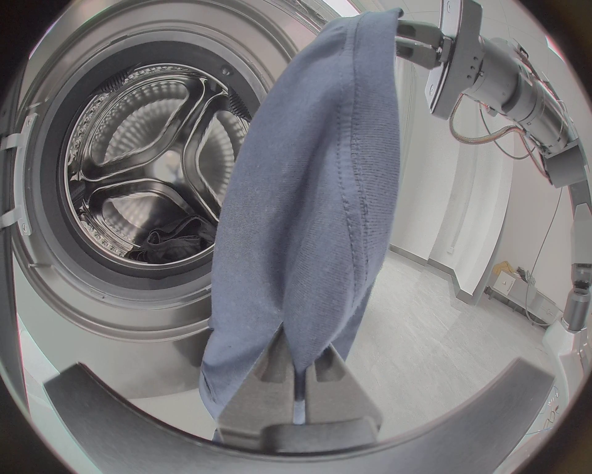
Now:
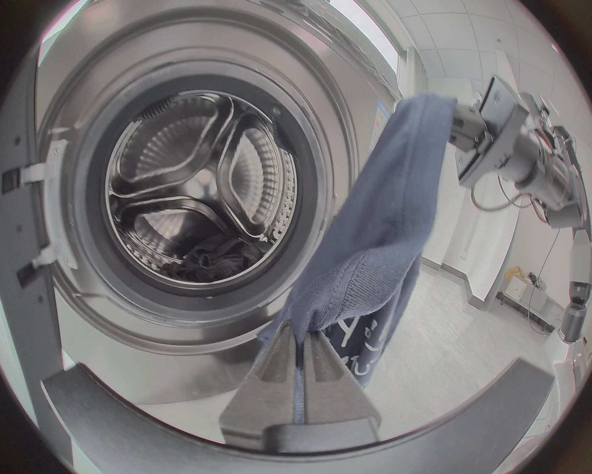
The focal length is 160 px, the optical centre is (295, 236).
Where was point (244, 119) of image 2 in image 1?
[215, 101]
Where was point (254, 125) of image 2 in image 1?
[224, 107]
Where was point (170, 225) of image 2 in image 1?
[137, 210]
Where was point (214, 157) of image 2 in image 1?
[181, 139]
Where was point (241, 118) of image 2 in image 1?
[212, 100]
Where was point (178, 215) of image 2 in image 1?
[144, 199]
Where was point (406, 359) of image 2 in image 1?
[392, 354]
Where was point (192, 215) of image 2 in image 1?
[160, 201]
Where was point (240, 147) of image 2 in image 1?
[210, 128]
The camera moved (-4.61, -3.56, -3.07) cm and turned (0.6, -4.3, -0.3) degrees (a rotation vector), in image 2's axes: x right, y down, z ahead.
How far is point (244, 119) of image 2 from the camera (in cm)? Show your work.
Same point in image 1: (215, 101)
Lens distortion: too large to triangulate
Depth by eye ≈ 37.5 cm
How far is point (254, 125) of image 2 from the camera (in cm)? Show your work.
Same point in image 1: (224, 107)
Lens distortion: too large to triangulate
Depth by eye ≈ 40.5 cm
